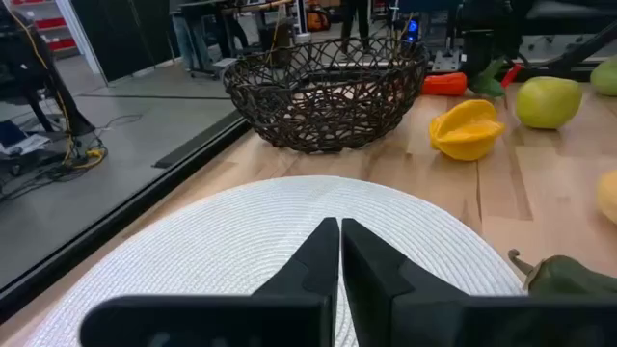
Estimate how far from the lens the green apple near x=549, y=96 is. (Unit: inches)
around 16.6 inches
Find the distance between the yellow lemon near x=466, y=129 and the camera. (Unit: inches)
around 15.2 inches
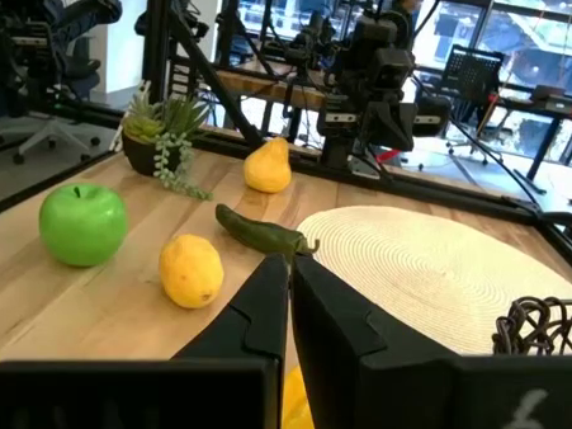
Estimate how far from the lens the green apple near x=84, y=215 is. (Unit: inches)
around 14.6 inches
Find the distance between the yellow-green fruit near x=190, y=267 and the camera. (Unit: inches)
around 13.9 inches
